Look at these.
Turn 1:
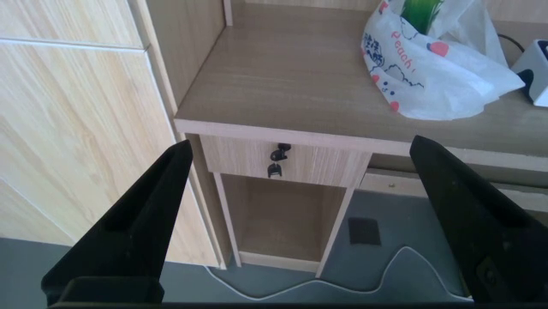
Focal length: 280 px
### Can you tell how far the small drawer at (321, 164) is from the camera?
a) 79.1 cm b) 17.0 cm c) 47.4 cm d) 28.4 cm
c) 47.4 cm

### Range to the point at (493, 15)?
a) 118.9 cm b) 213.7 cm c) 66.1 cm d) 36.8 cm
c) 66.1 cm

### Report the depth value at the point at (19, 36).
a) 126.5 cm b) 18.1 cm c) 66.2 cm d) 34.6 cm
d) 34.6 cm

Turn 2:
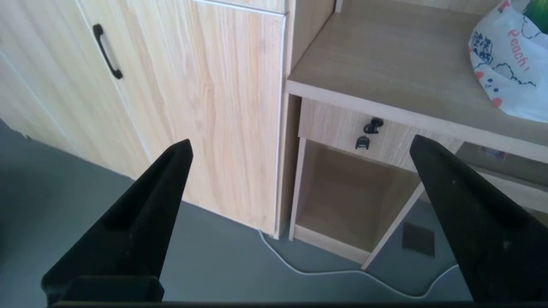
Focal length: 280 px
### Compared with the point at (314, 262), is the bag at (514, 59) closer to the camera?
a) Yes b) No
a) Yes

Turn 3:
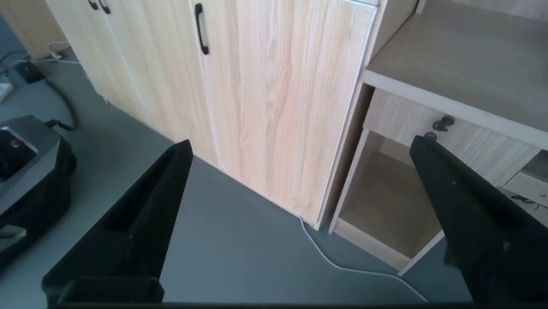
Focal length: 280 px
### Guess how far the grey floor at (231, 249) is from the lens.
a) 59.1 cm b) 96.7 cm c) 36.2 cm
b) 96.7 cm

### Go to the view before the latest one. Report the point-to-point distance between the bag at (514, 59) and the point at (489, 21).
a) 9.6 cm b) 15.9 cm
a) 9.6 cm

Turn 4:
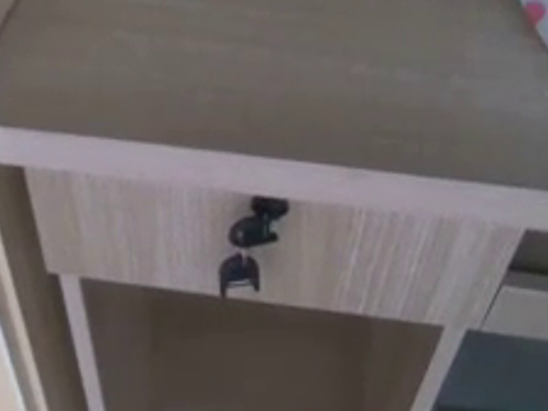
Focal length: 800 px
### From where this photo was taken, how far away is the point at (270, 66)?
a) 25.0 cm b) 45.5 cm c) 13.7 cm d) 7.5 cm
b) 45.5 cm

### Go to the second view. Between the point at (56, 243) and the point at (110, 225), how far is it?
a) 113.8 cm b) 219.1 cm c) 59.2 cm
a) 113.8 cm

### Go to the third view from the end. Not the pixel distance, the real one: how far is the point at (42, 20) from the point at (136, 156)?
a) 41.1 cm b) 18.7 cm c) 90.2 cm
a) 41.1 cm

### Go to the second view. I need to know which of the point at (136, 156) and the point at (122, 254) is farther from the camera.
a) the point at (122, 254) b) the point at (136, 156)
b) the point at (136, 156)

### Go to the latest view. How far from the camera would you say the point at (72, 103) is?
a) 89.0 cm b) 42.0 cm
b) 42.0 cm

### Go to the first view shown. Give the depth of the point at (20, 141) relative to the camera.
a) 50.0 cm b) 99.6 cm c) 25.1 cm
a) 50.0 cm

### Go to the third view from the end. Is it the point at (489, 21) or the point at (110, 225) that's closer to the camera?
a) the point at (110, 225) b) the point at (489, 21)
a) the point at (110, 225)

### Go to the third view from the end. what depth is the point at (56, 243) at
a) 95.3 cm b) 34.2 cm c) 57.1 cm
a) 95.3 cm

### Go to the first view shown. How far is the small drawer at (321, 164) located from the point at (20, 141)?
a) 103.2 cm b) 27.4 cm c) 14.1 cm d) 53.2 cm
d) 53.2 cm

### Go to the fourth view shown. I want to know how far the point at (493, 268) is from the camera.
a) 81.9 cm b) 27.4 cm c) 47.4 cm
c) 47.4 cm

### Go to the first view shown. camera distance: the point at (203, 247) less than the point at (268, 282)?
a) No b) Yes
b) Yes

